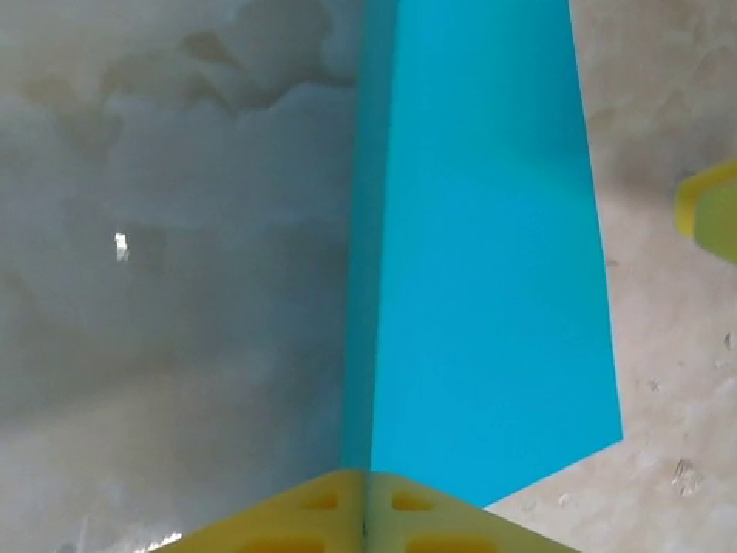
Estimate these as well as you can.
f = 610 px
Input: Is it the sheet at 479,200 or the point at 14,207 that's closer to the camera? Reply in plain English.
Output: It's the point at 14,207.
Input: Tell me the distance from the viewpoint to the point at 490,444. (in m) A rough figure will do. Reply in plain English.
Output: Maybe 0.19 meters.
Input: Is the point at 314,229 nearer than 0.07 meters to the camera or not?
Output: no
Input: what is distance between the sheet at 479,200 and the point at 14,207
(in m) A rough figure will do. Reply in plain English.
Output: It comes to 0.12 meters.
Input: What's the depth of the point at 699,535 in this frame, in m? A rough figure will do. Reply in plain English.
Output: 0.24 meters, roughly.
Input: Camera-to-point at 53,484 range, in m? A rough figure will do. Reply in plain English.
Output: Looks like 0.13 meters.
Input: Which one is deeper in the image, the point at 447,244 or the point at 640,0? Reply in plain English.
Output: Probably the point at 640,0.
